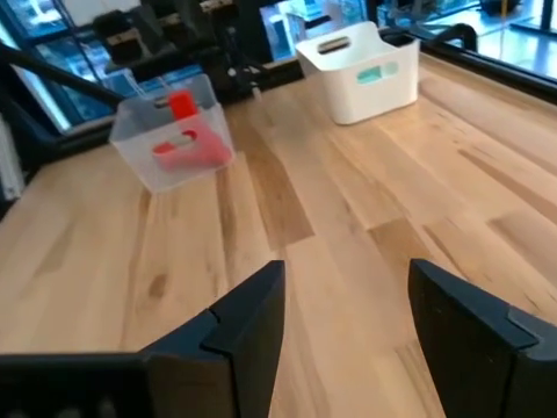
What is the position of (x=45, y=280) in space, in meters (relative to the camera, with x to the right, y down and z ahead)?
(-0.247, 0.076, 0.425)

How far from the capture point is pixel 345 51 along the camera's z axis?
644 mm

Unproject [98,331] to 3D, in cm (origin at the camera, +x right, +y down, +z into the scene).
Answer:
(-15.4, 10.6, 33.8)

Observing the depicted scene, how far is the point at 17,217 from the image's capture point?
0.58 meters

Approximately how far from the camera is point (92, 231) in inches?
19.03

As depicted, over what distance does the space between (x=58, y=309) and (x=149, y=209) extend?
0.15 metres

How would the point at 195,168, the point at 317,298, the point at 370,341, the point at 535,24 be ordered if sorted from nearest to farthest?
the point at 370,341 → the point at 317,298 → the point at 195,168 → the point at 535,24

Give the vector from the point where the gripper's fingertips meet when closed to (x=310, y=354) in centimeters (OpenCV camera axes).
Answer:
(0.1, 8.1, 15.0)

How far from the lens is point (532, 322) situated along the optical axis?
0.06 m

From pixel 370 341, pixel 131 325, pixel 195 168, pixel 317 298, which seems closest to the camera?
pixel 370 341

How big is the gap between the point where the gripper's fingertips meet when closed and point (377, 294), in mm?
187

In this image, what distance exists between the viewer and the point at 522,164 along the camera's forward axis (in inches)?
13.65

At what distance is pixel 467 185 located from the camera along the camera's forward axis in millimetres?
347

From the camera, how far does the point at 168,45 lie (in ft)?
1.85

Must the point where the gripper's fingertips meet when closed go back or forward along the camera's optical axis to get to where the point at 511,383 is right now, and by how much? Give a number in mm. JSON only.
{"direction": "back", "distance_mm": 52}

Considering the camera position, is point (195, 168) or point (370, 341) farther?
point (195, 168)

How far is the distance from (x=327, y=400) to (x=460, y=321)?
18.4 cm

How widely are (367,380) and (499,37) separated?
3908 mm

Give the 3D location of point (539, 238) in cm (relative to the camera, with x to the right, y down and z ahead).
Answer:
(20.4, 2.3, 27.3)

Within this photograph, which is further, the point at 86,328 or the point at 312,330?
the point at 86,328

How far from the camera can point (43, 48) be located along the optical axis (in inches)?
128.46

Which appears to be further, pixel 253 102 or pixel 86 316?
pixel 253 102

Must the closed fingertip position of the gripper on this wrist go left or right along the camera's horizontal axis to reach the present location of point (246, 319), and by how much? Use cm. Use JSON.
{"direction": "left", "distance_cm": 2.8}

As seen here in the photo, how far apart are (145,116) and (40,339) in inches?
15.07

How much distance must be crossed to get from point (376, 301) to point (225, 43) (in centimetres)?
58.9

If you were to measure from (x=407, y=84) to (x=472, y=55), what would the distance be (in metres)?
0.17

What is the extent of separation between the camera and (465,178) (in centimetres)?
35.7
